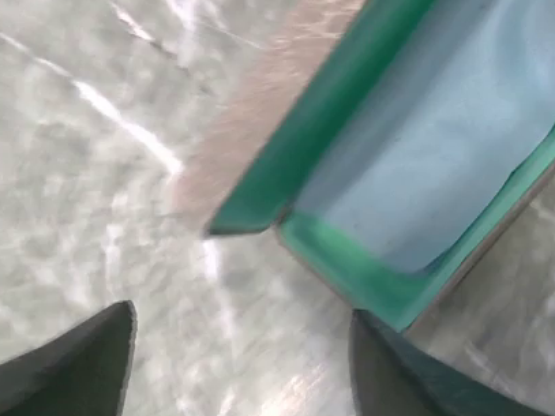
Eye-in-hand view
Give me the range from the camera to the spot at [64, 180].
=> 27.4 cm
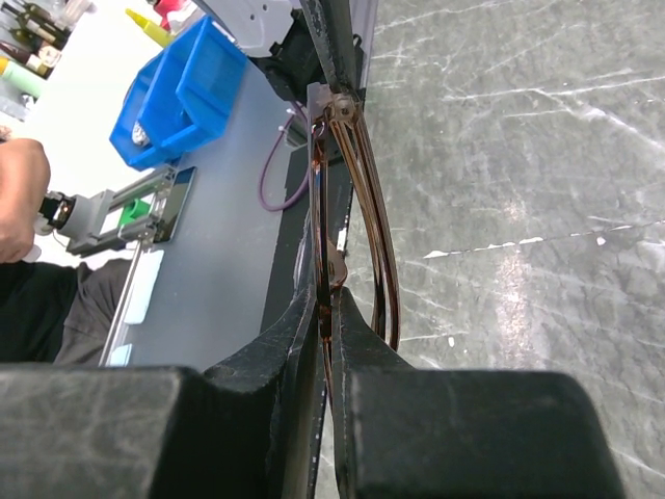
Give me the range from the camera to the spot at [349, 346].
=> 9.1 cm
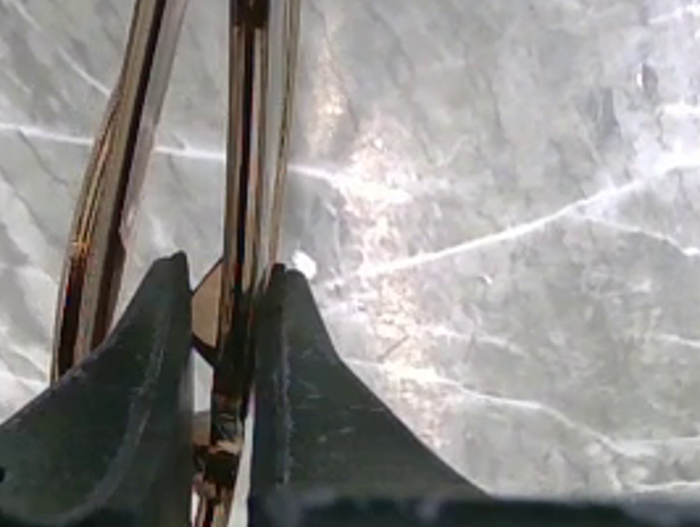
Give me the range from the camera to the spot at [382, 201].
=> 25.8 cm
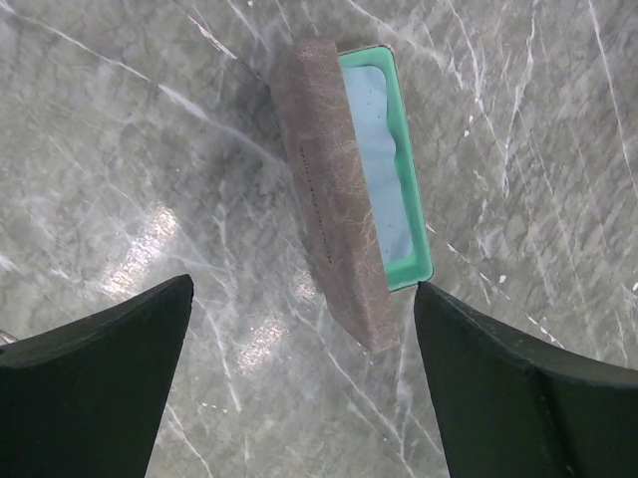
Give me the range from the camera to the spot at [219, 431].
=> 28.9 cm
